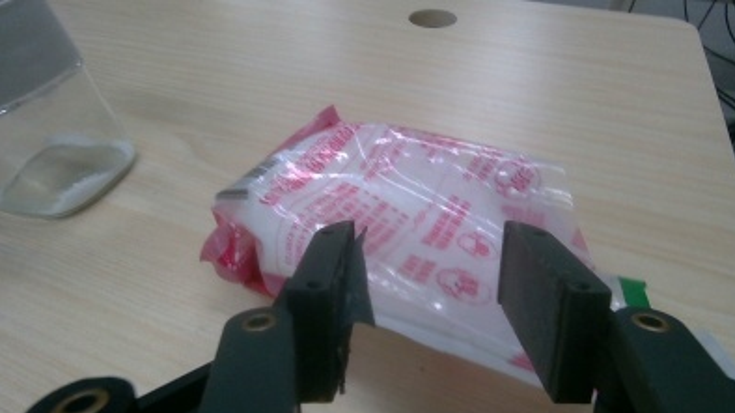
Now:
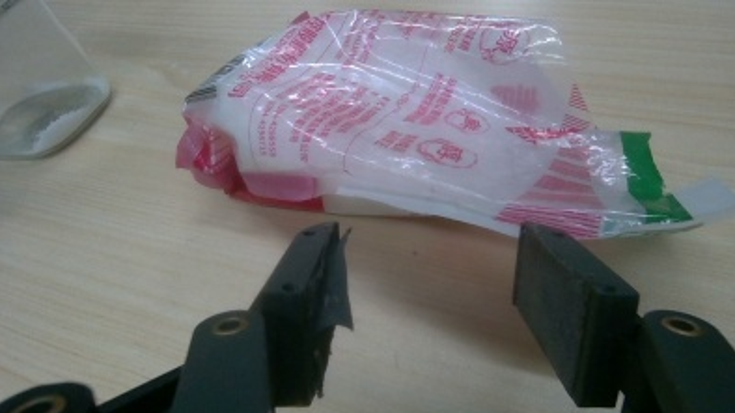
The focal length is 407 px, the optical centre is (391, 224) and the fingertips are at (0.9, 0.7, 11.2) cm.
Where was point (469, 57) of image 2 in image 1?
[486, 187]
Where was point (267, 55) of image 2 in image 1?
[298, 160]
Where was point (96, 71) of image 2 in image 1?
[122, 134]
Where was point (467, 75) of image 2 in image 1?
[482, 204]
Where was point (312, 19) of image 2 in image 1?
[342, 128]
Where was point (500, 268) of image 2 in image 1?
[507, 397]
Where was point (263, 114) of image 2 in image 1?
[292, 226]
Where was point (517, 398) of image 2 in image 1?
out of view
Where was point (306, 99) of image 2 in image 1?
[332, 213]
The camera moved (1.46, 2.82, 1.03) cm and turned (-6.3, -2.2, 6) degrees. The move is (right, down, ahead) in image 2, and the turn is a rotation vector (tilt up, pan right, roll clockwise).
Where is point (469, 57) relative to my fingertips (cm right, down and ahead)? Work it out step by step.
In image 1: (486, 187)
Lens distortion: small
Corrected for the turn = (486, 187) rotated by (6.3, 2.2, -6) degrees = (498, 130)
Disparity in y = 130 - 57 = 73 px
Pixels from centre = 130 - 224 = -94 px
Depth = (focal length * move down - pixels from centre * move ahead) / disparity = (407 * 2.82 - (-94) * 1.03) / 73 = (1147.74 - (-96.82)) / 73 = 1244.56 / 73 = 17.0 cm
Right of the camera = (x - centre x) * depth / focal length = (469 - 391) * 17.0 / 407 = 3.3 cm
Down from the camera = (y - centre y) * depth / focal length = (57 - 224) * 17.0 / 407 = -7.0 cm
Offset = (right, down, depth) - fingertips = (3.3, -7.0, 17.0) - (0.9, 0.7, 11.2) = (2.4, -7.7, 5.8) cm
Is that point where the fingertips would close? no
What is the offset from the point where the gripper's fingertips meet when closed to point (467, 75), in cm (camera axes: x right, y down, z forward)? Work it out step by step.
In image 1: (482, 204)
Lens distortion: small
Corrected for the turn = (482, 204) rotated by (6.3, 2.2, -6) degrees = (495, 148)
Disparity in y = 148 - 75 = 73 px
Pixels from centre = 148 - 224 = -76 px
Depth = (focal length * move down - pixels from centre * move ahead) / disparity = (407 * 2.82 - (-76) * 1.03) / 73 = (1147.74 - (-78.28)) / 73 = 1226.02 / 73 = 16.8 cm
Right of the camera = (x - centre x) * depth / focal length = (467 - 391) * 16.8 / 407 = 3.1 cm
Down from the camera = (y - centre y) * depth / focal length = (75 - 224) * 16.8 / 407 = -6.2 cm
Offset = (right, down, depth) - fingertips = (3.1, -6.2, 16.8) - (0.9, 0.7, 11.2) = (2.2, -6.9, 5.6) cm
Is that point where the fingertips would close? no
